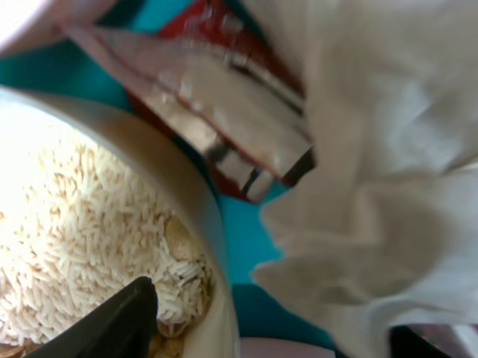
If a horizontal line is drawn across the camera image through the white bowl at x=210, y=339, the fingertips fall above it.
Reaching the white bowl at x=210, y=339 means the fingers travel 1cm to the left, 2cm down and 0cm back.
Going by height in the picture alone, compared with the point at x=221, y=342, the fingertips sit higher.
